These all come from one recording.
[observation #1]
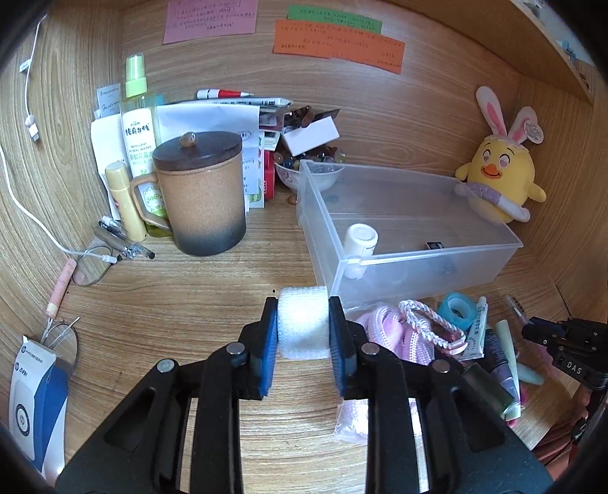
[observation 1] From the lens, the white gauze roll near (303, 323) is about 11 cm away.
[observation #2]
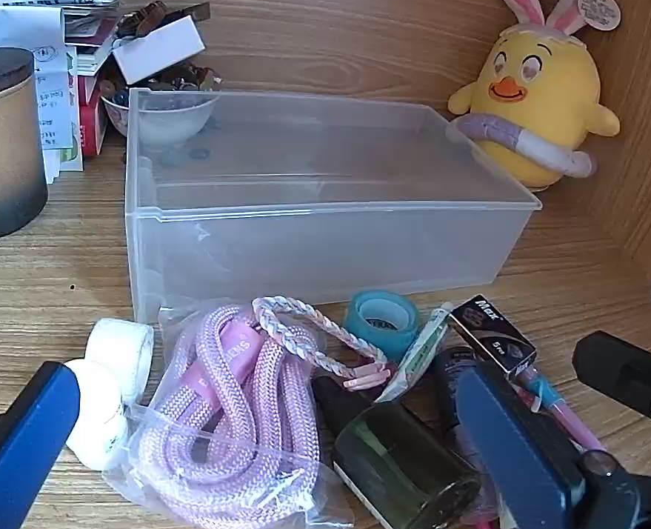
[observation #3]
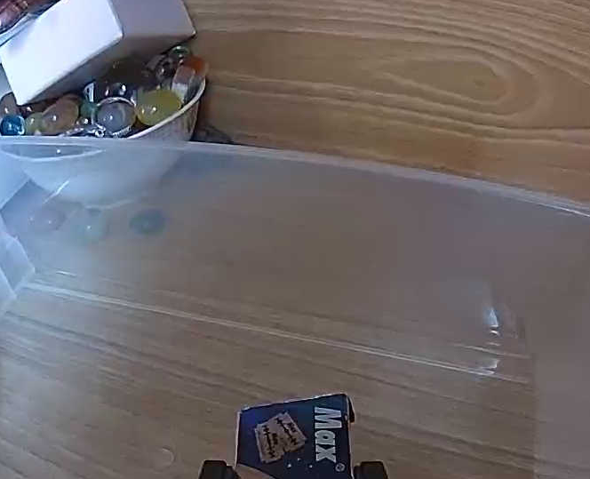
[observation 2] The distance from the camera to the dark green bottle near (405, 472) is 15 cm.
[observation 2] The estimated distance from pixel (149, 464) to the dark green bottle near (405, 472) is 9 cm.
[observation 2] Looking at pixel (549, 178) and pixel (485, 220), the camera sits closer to pixel (485, 220).
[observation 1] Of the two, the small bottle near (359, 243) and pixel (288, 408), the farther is the small bottle near (359, 243).
